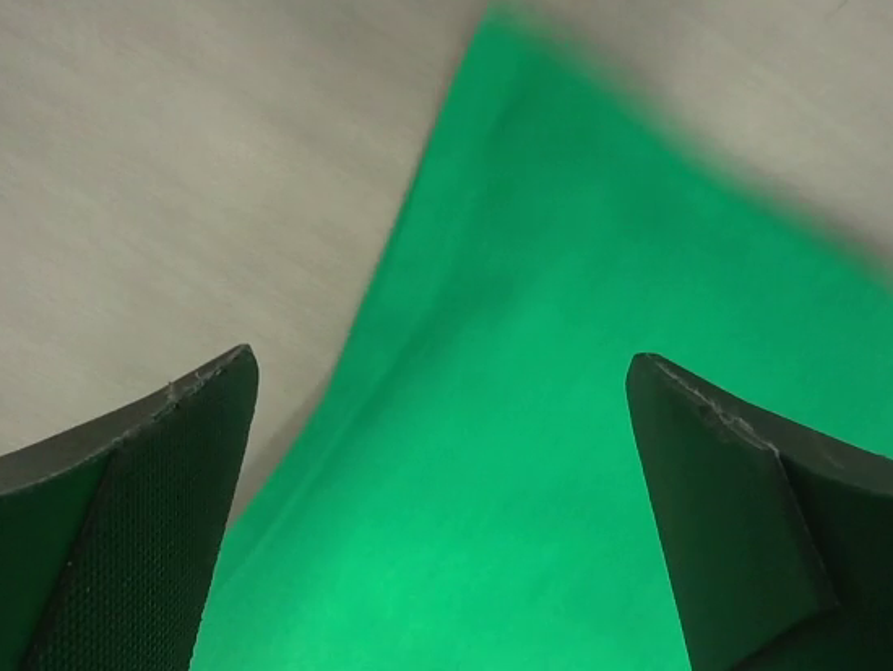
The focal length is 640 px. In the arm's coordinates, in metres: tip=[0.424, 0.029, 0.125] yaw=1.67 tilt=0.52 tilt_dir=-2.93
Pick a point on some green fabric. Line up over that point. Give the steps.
Green fabric: at (455, 517)
Where the gripper would land: (467, 235)
Offset right in the image ≈ -0.005 m
Offset up in the image ≈ -0.142 m
Image right, in the arm's axes = (cos(yaw), sin(yaw)) = (cos(1.67), sin(1.67)) = (-0.099, 0.995)
Image up, in the arm's axes = (-sin(yaw), cos(yaw)) = (-0.995, -0.099)
Move = offset right × image right + offset up × image up = -0.005 × (-0.099, 0.995) + (-0.142) × (-0.995, -0.099) = (0.142, 0.009) m
Goal = tip + move = (0.424, 0.029) + (0.142, 0.009) = (0.566, 0.038) m
Length of the move = √(0.142² + 0.009²) = 0.142 m
Lined up already (within 0.02 m)? 0.142 ≥ 0.02, so no
